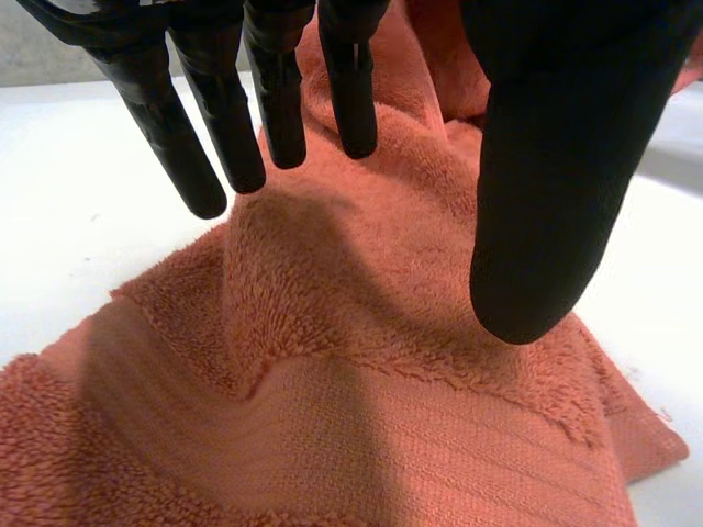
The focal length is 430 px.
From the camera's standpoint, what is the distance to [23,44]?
588 mm

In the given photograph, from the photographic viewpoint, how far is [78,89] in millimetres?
593
